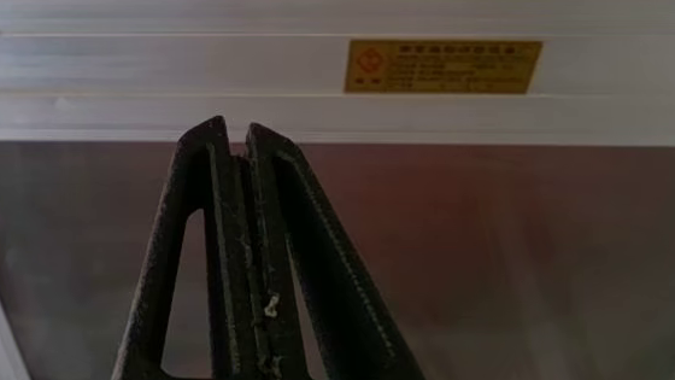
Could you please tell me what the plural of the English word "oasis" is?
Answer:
Oases
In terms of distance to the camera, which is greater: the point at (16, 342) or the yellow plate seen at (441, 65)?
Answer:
I'd go with the point at (16, 342).
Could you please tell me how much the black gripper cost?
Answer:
I'm sorry, but the photo can't show what the gripper cost, so I can't tell.
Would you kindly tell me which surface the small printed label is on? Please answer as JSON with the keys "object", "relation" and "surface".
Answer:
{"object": "small printed label", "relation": "on", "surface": "pale horizontal rail"}
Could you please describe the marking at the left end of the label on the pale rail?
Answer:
It is a reddish-orange diamond-shaped emblem.
